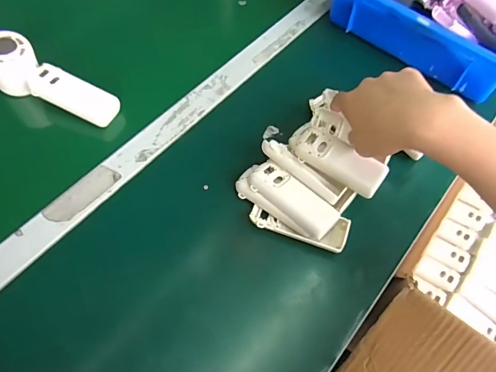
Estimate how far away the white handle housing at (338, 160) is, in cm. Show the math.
Edge pixels: (292, 135), (380, 184)
Real size ~ 11.6 cm
Size in the image = sqrt((380 - 292)**2 + (184 - 135)**2) = 101 px
Focal length ~ 390 px
Depth = focal length * real size / size in the image = 390 * 11.6 / 101 = 44.8 cm
